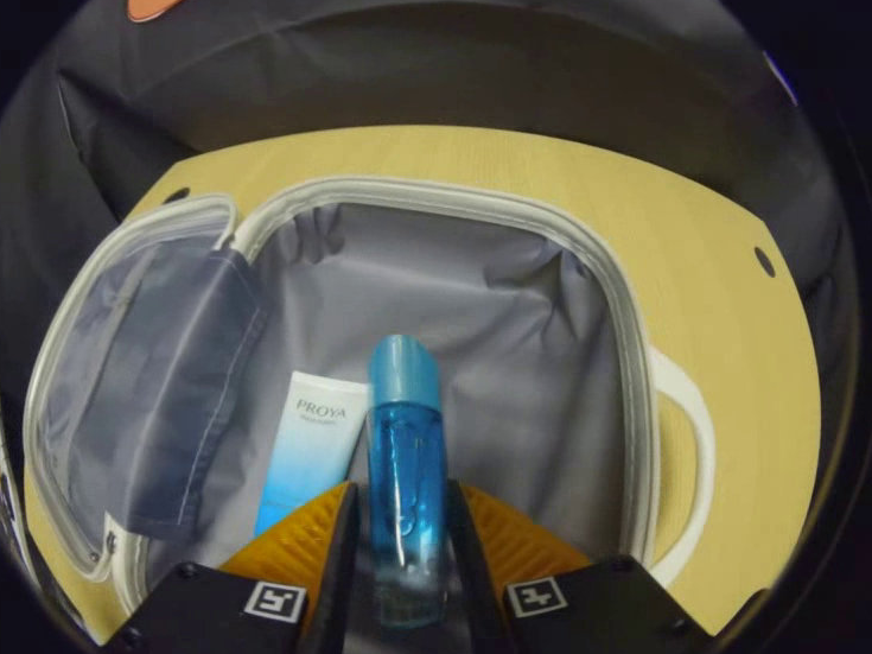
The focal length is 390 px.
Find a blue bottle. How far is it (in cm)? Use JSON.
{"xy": [406, 432], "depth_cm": 14.2}
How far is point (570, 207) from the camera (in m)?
0.328
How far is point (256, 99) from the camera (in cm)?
39.3
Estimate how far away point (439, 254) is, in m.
0.239
